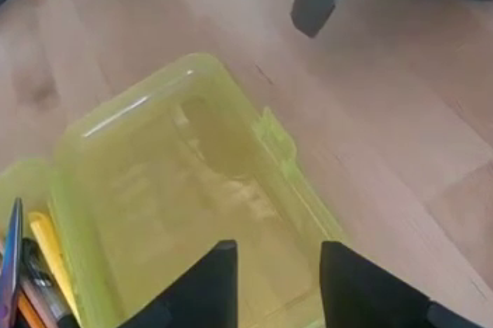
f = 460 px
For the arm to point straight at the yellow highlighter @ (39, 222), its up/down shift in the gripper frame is 0.087 metres down.
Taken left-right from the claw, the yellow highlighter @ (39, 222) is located 0.161 metres left.
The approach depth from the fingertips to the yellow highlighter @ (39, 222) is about 0.215 metres.
